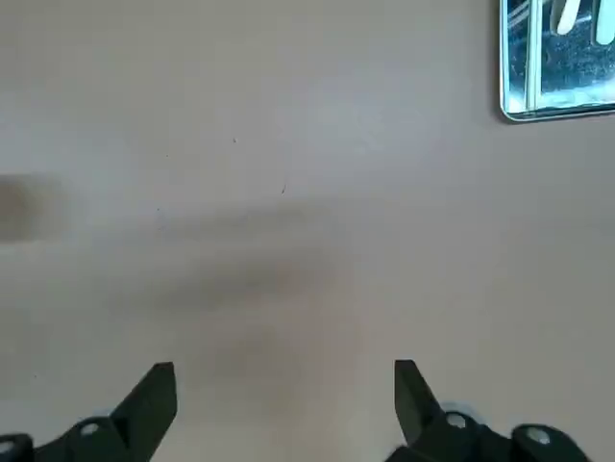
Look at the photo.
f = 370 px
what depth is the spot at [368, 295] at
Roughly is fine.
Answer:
approximately 57 centimeters
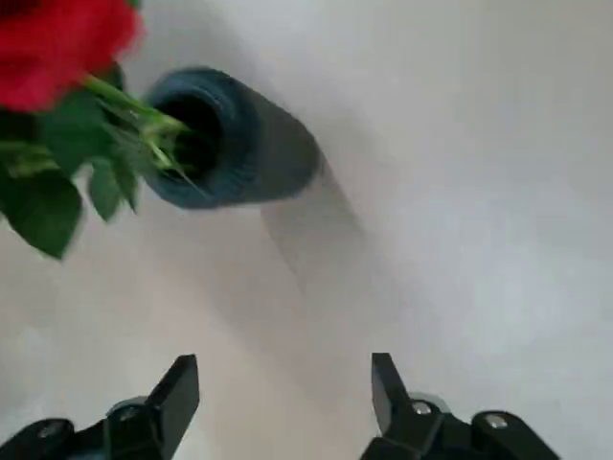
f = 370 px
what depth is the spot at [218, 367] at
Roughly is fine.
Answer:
approximately 48 centimeters
